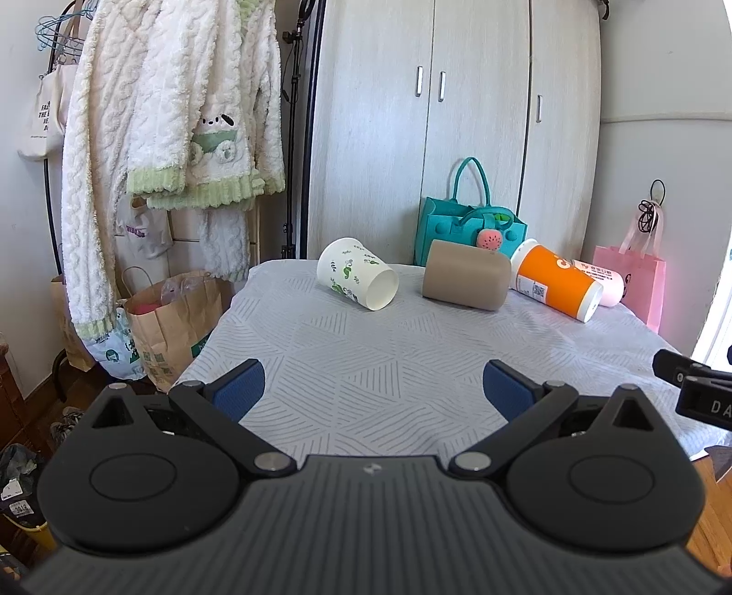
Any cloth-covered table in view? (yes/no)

Yes

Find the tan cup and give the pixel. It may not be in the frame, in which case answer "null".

(465, 282)

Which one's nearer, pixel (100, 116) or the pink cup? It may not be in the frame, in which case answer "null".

The pink cup

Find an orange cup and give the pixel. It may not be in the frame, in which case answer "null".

(555, 289)

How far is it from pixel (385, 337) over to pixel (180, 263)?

1099 millimeters

